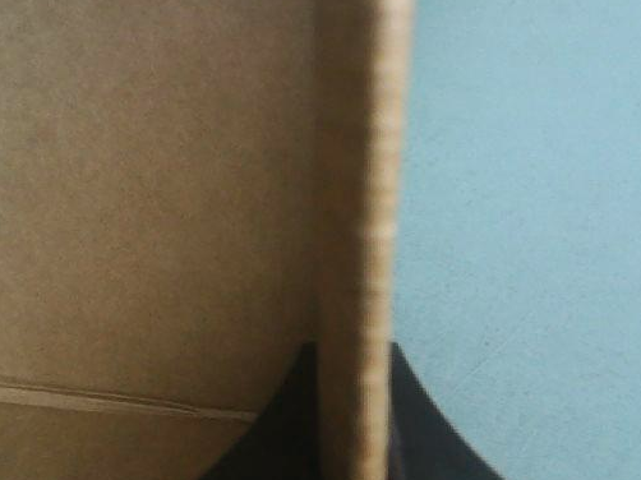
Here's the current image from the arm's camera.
**Does the camera see point [32, 121] from a shorter distance than the teal-green cover at [573, 201]?
[A] Yes
[B] No**
[A] Yes

**Judge whether point [485, 195] lies more than 70 cm away from the camera.
[A] No
[B] Yes**
[A] No

**Which one's further back, point [78, 318] or point [577, 132]?
[A] point [577, 132]
[B] point [78, 318]**
[A] point [577, 132]

**Figure out whether point [534, 372] or point [170, 31] is nearer the camera.
[A] point [534, 372]
[B] point [170, 31]**
[B] point [170, 31]

**distance camera point [604, 398]
[A] 51.9 cm
[B] 21.2 cm
[C] 33.2 cm**
[C] 33.2 cm

**Work out how far point [577, 132] is from point [78, 318].
[A] 15.0 cm
[B] 29.6 cm
[C] 3.9 cm
[D] 7.7 cm**
[B] 29.6 cm

